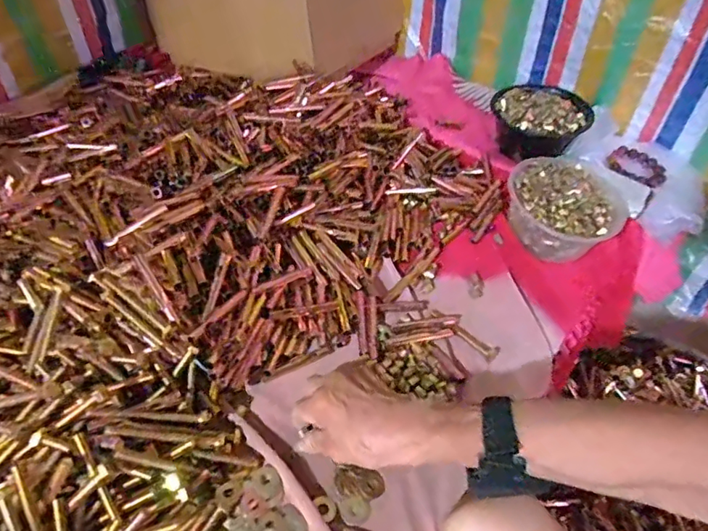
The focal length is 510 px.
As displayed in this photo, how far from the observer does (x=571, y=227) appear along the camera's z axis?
672mm

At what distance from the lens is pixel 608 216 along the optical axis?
701mm

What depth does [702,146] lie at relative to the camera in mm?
835

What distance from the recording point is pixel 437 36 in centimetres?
101.3

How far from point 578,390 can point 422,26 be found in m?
0.776

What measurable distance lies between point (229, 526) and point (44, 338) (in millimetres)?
269

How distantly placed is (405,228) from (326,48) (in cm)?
59.7

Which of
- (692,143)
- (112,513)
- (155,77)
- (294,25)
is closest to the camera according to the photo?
(112,513)

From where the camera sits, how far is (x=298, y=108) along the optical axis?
0.775 metres

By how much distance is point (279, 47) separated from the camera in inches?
45.40

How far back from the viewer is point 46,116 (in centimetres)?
84.9

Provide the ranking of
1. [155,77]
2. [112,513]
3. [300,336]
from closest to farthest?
[112,513]
[300,336]
[155,77]

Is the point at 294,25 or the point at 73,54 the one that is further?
the point at 294,25

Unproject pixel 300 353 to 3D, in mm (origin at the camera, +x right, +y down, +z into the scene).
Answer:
(-62, 102, 593)

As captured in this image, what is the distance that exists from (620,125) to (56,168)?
3.062ft

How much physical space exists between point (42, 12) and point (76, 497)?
2.943 ft

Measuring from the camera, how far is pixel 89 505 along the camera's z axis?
42.6 cm

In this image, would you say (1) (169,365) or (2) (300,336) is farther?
(2) (300,336)

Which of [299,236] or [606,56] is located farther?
[606,56]

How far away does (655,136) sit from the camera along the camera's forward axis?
0.893 metres

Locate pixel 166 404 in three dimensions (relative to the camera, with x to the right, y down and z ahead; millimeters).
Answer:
(-179, 133, 488)

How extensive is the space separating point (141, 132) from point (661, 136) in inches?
33.97

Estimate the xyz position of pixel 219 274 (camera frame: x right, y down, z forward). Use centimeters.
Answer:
(-15.0, 1.0, 57.2)
